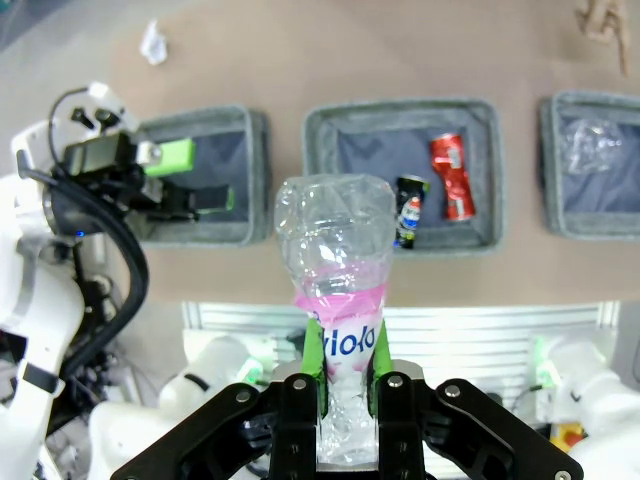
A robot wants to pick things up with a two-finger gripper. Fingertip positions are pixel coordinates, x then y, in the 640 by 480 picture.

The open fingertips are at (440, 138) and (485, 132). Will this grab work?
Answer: No

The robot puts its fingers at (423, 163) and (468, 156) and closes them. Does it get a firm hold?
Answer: Yes

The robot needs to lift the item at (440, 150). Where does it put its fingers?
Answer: [[433, 181], [471, 173]]

